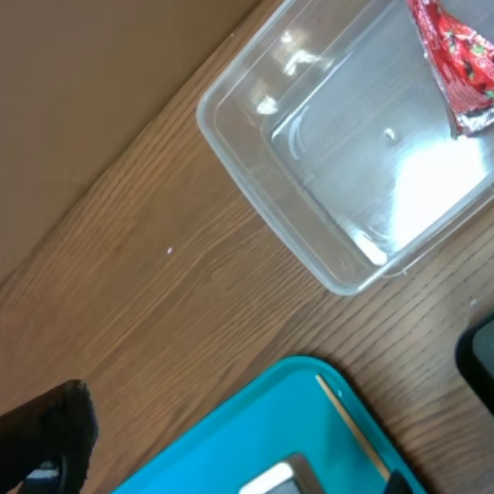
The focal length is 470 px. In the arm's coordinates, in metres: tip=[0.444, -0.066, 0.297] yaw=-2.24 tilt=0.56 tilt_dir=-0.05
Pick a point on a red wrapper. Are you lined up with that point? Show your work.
Red wrapper: at (486, 84)
Going straight down, the gripper lands at: (446, 284)
Error right in the picture ≈ 0.032 m
Error up in the picture ≈ 0.156 m
Picture right, in the arm's axes = (cos(yaw), sin(yaw)) = (cos(-2.24), sin(-2.24)) = (-0.620, -0.784)
Picture up, in the arm's axes = (-sin(yaw), cos(yaw)) = (0.784, -0.620)
Move = error right · picture right + error up · picture up = 0.032 · (-0.620, -0.784) + 0.156 · (0.784, -0.620) = (0.102, -0.122) m
Target = tip + move = (0.444, -0.066) + (0.102, -0.122) = (0.546, -0.188) m
Distance to move = √(0.102² + (-0.122)²) = 0.159 m
Lined up (within 0.02 m)? 0.159 ≥ 0.02, so no
